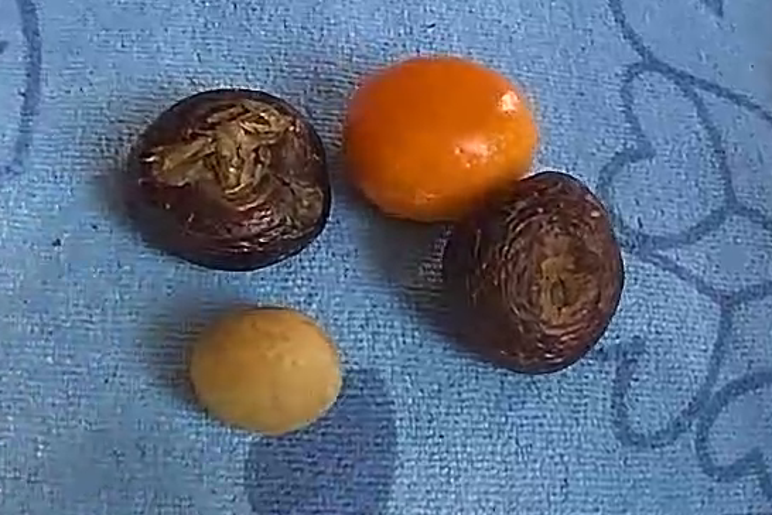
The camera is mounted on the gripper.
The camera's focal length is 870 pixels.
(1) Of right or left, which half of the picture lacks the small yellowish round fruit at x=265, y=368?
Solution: right
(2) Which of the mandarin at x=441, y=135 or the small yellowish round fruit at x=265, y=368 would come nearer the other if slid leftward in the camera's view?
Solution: the mandarin
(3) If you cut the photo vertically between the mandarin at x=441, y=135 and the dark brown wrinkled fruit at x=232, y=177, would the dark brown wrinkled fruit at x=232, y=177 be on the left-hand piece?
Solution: yes
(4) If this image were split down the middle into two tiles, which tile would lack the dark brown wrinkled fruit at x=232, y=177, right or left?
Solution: right
